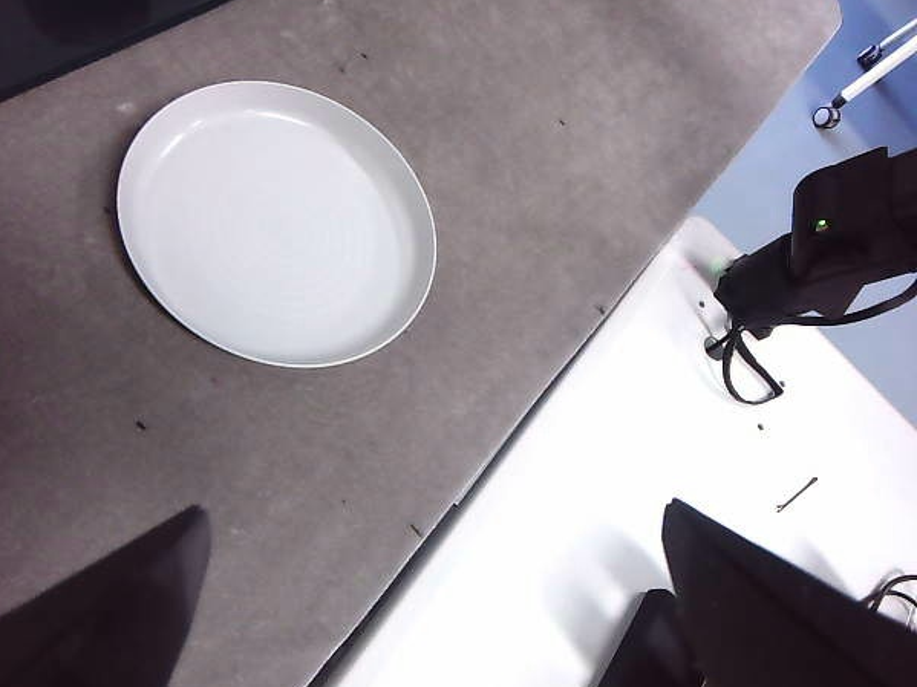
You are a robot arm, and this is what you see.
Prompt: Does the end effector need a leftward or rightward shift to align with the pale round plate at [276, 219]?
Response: Left.

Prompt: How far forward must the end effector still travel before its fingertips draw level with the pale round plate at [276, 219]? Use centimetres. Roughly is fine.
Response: 32cm.

